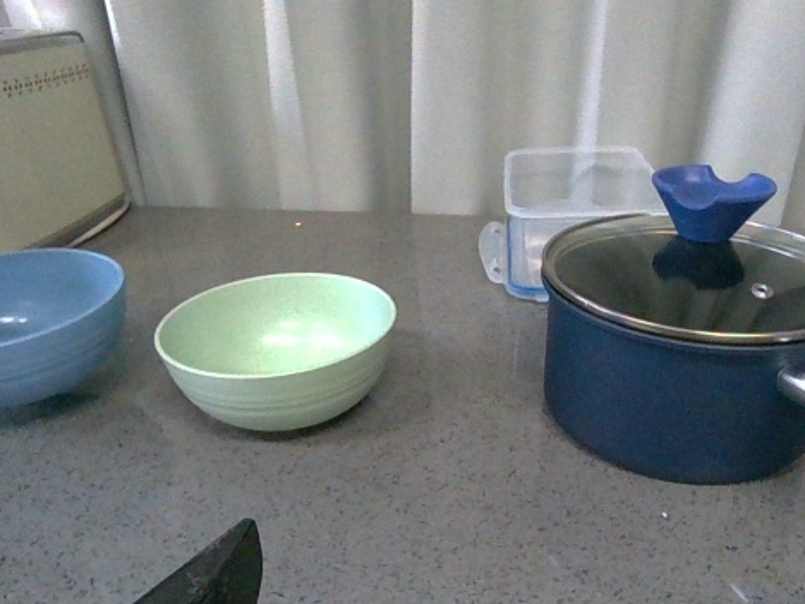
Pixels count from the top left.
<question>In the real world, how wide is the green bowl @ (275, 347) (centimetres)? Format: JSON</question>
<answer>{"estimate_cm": 12.1}</answer>
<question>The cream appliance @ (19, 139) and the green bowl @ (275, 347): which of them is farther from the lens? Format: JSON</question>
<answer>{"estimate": "cream appliance"}</answer>
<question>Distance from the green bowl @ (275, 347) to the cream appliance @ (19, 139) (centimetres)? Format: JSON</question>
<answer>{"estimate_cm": 33.8}</answer>
